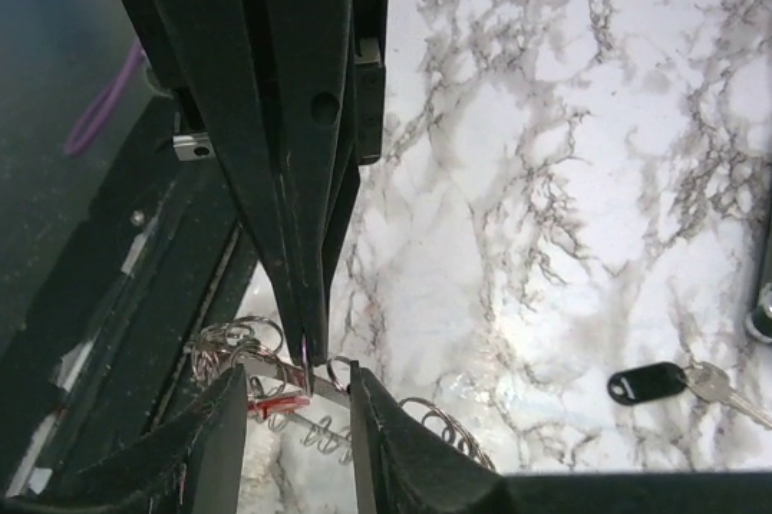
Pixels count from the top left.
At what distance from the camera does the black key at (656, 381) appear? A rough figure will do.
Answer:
35 cm
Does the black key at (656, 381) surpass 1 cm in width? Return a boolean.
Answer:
true
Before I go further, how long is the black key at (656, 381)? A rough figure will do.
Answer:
5 cm
